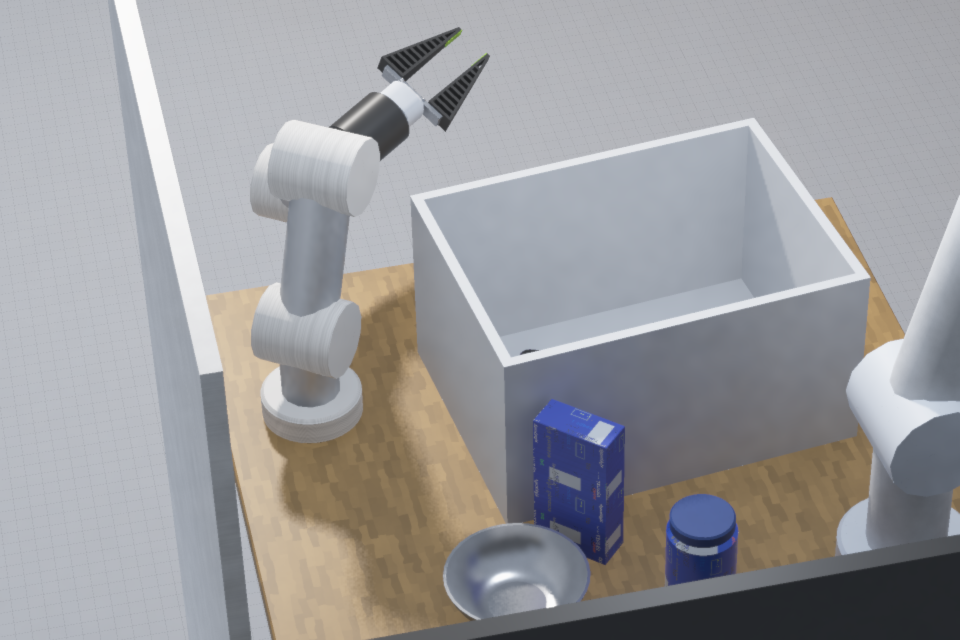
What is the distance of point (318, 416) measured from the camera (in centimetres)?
303.2

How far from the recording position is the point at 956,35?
5.179 metres

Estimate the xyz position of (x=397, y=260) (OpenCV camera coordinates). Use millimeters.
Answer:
(-138, -99, 4707)

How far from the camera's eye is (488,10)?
5.276 metres

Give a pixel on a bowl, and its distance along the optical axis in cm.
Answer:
(515,571), 288.6 cm

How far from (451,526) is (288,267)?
0.322 m

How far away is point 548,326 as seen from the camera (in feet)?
10.462

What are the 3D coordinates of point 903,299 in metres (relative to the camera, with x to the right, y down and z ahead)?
(0.690, -0.033, 4.599)

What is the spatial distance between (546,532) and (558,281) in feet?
1.248

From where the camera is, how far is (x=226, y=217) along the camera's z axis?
480.7cm

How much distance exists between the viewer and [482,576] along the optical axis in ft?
9.435

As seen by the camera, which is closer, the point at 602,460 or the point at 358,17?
the point at 602,460

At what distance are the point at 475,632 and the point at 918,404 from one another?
1.951ft

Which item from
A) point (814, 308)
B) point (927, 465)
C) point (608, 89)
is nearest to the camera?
point (927, 465)

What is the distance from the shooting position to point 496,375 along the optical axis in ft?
9.323

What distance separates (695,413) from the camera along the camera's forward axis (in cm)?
293.6

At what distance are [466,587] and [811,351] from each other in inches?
17.25

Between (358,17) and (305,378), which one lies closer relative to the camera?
(305,378)
